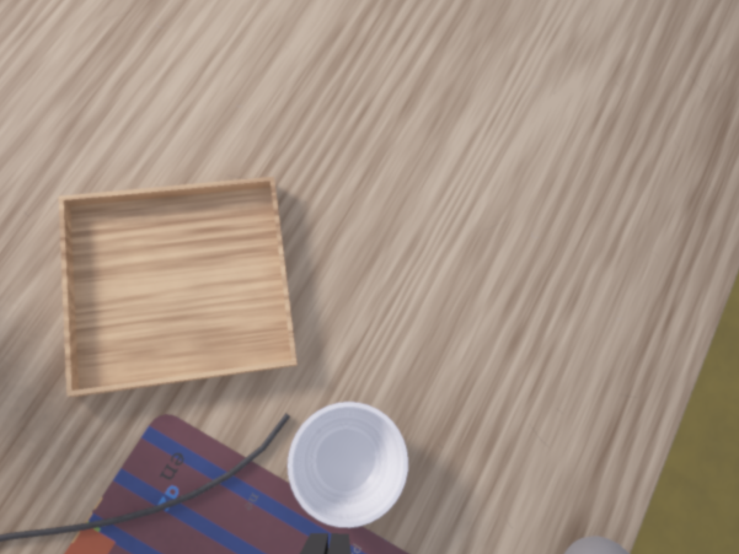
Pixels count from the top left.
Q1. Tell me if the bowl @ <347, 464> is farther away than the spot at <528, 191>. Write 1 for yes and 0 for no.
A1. 0

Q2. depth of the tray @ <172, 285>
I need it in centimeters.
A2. Its depth is about 45.2 centimeters.

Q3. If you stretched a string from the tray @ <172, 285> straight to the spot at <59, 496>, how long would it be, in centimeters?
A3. It's about 16.9 centimeters.

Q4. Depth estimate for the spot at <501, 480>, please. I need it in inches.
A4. About 17.6 inches.

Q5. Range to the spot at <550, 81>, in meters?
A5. About 0.533 meters from the camera.

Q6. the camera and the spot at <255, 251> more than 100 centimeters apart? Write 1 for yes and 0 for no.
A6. 0

